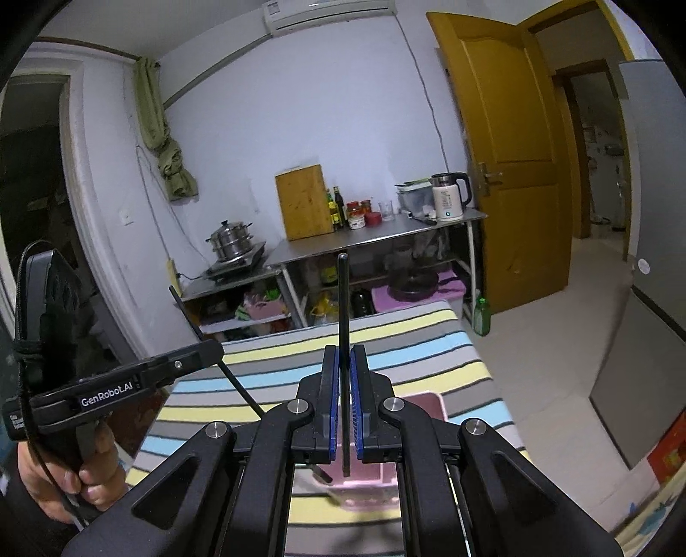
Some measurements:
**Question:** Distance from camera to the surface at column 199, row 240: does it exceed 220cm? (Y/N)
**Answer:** N

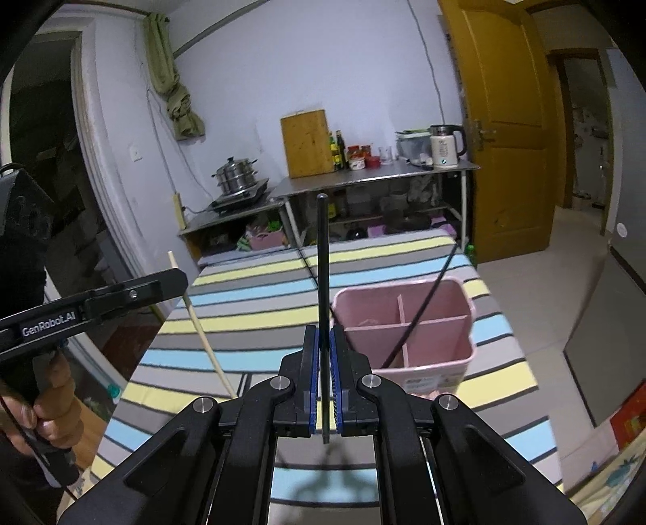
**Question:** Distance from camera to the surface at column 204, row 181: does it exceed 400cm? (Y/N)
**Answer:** N

